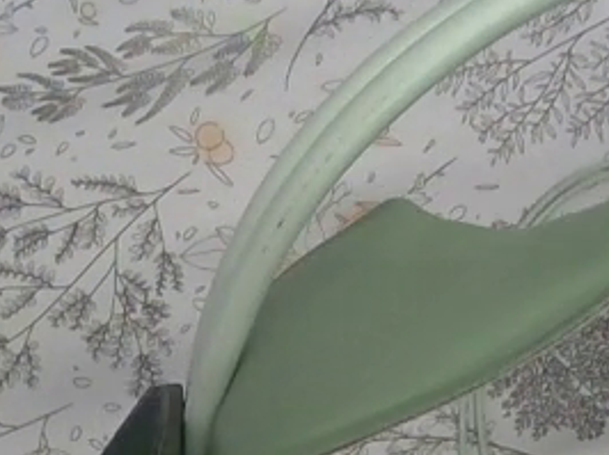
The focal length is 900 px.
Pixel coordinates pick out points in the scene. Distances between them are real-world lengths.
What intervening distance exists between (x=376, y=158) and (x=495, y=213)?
5.0cm

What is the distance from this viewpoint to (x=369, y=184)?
34.9 centimetres

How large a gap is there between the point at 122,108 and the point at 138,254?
0.057 m

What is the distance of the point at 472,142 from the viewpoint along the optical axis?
35.1 cm

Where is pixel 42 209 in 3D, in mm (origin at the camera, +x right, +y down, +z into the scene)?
(-102, -7, 344)

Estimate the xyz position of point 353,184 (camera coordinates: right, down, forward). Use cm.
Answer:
(1.8, -1.6, 34.8)

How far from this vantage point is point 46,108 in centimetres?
34.6

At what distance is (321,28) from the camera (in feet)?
1.149

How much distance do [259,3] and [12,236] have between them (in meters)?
0.131

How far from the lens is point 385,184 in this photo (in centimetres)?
34.9

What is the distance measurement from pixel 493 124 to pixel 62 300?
0.178 metres

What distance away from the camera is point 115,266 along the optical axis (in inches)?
13.55

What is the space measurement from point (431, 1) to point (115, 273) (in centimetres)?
15.8

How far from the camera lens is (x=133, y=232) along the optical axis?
34.5 cm

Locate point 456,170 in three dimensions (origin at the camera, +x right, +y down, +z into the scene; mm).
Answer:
(57, -21, 350)

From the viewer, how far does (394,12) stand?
0.351 meters

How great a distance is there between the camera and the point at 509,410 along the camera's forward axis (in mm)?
347
